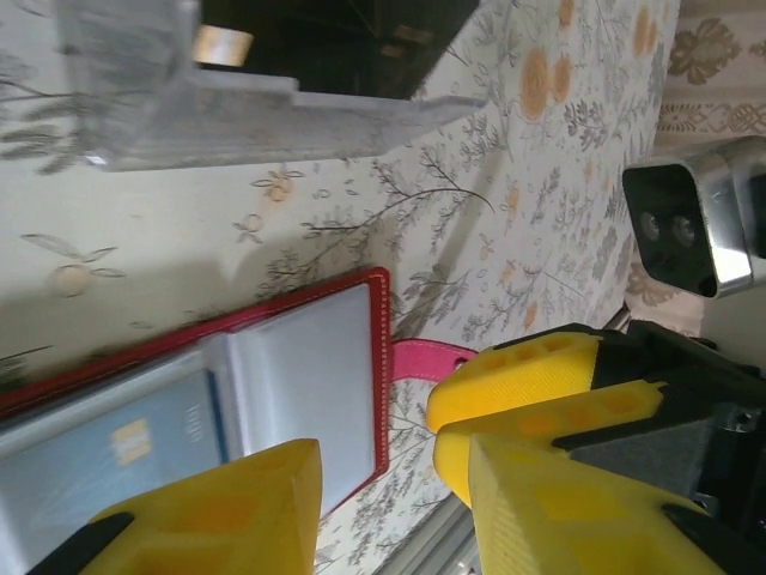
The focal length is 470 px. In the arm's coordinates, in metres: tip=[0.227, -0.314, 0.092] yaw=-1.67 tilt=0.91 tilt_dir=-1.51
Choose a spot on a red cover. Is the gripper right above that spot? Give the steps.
Red cover: at (32, 395)
Going straight down, the gripper lands at: (211, 364)
Gap right in the picture: about -0.040 m
Gap up in the picture: about 0.006 m, ignoring height (the point only appears below the landing spot because of the viewpoint)
Picture right, in the arm's axes = (cos(yaw), sin(yaw)) = (cos(-1.67), sin(-1.67)) = (-0.099, -0.995)
Picture up, in the arm's axes = (-sin(yaw), cos(yaw)) = (0.995, -0.099)
Move = gap right * picture right + gap up * picture up = -0.040 * (-0.099, -0.995) + 0.006 * (0.995, -0.099) = (0.010, 0.039) m
Target = tip + move = (0.227, -0.314) + (0.010, 0.039) = (0.237, -0.275) m
Length of the move = sqrt(0.010^2 + 0.039^2) = 0.040 m
Lined up (within 0.02 m)? 0.040 >= 0.02, so no
